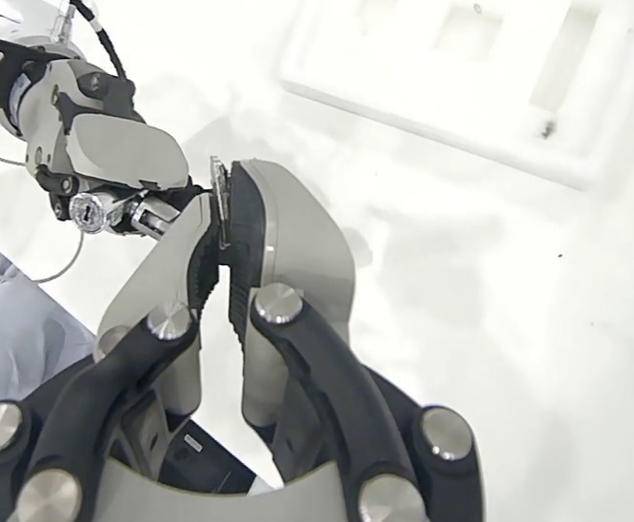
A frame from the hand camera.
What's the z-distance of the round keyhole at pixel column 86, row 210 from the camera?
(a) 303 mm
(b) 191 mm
(b) 191 mm
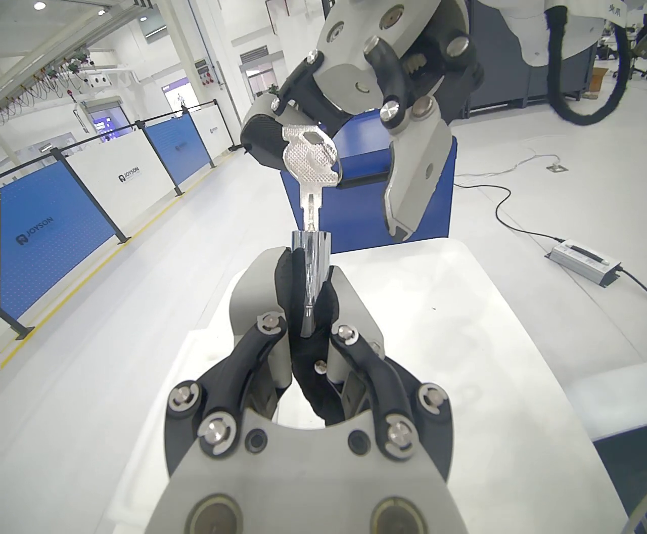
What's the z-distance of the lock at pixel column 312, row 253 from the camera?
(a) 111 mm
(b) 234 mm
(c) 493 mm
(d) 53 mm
(a) 111 mm
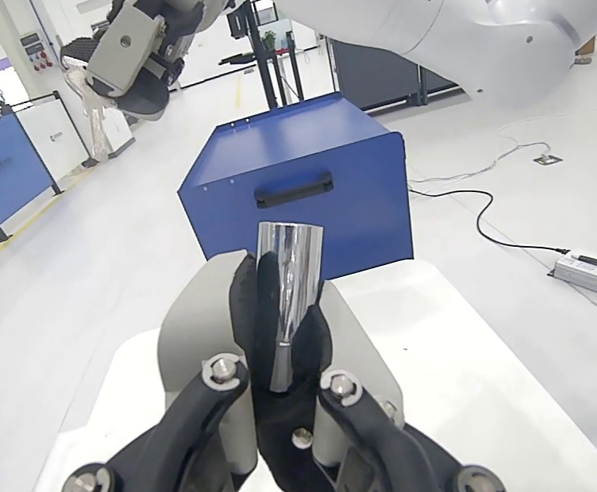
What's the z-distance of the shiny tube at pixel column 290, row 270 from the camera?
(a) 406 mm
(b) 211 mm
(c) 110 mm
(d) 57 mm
(c) 110 mm
